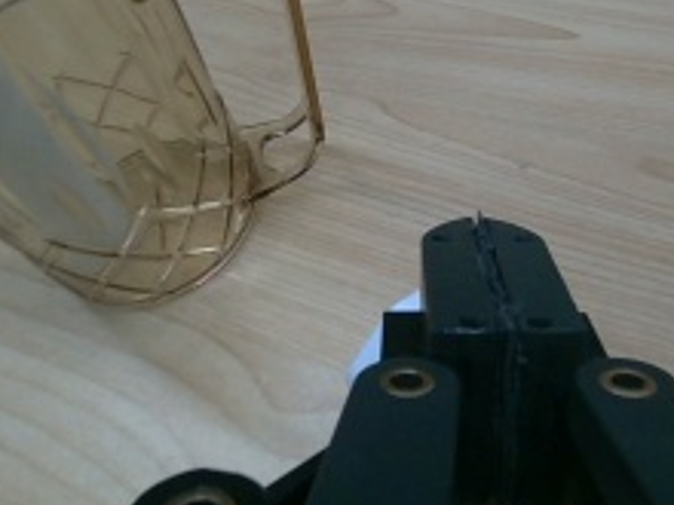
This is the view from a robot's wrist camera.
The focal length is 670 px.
<question>In the actual world, the spot at (310, 240) is how far from the spot at (598, 301)?
A. 33 millimetres
B. 54 millimetres
C. 87 millimetres
D. 141 millimetres</question>
<answer>C.</answer>
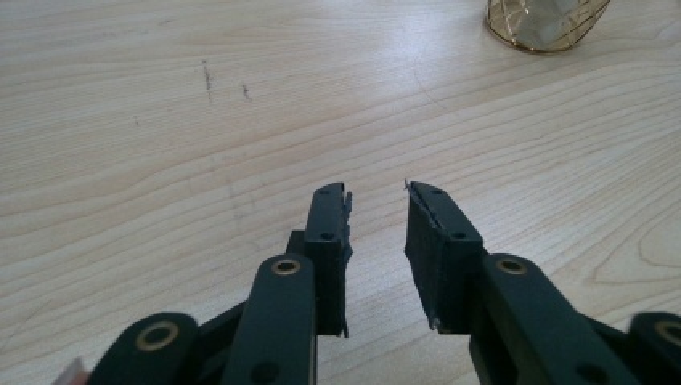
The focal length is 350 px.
<question>In the actual world, the spot at (595, 52) is how far from the spot at (648, 246)?
A. 149 millimetres
B. 247 millimetres</question>
<answer>A.</answer>
